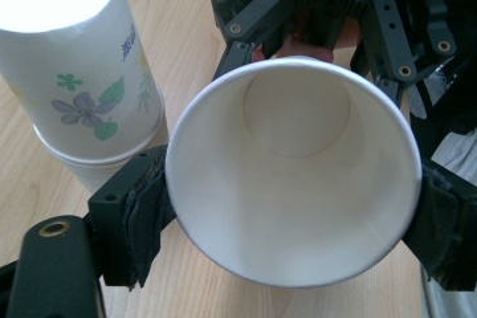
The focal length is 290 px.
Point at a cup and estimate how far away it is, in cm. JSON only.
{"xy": [297, 179], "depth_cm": 13.9}
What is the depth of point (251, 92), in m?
0.148
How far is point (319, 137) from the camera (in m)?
0.152
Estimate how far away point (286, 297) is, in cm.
23.7
